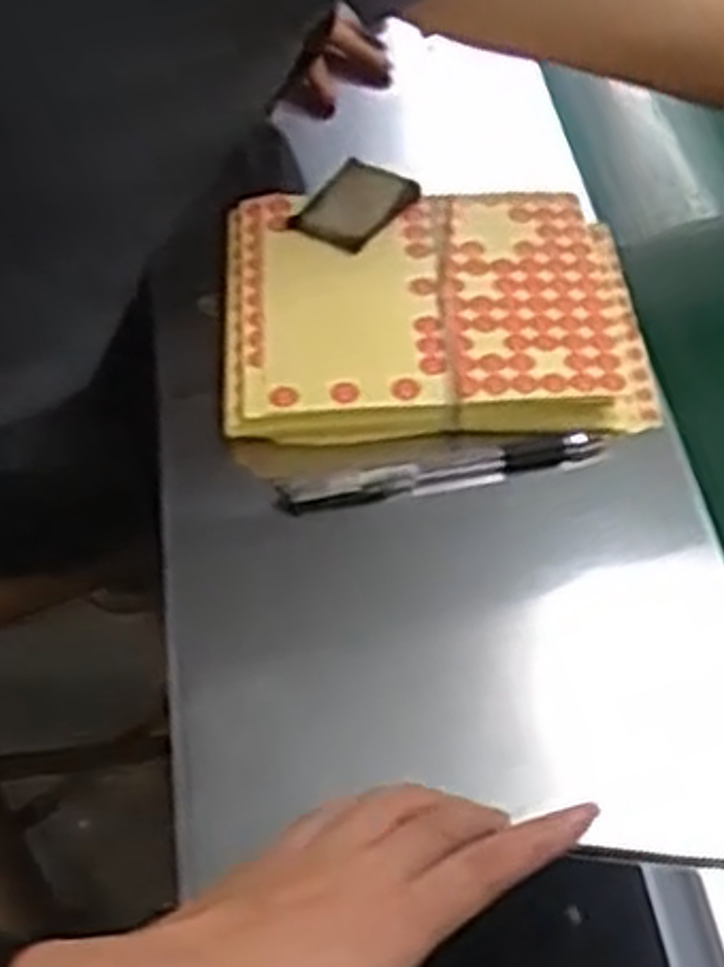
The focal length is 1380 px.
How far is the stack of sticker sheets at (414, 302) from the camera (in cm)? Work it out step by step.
Edge pixels: (224, 323), (636, 318)
True size ≈ 20.9 cm
Size in pixels = √((636 − 224)² + (323 − 318)²) = 412 px
Distance from the camera = focal length × true size / size in pixels = 1380 × 20.9 / 412 = 70.0 cm
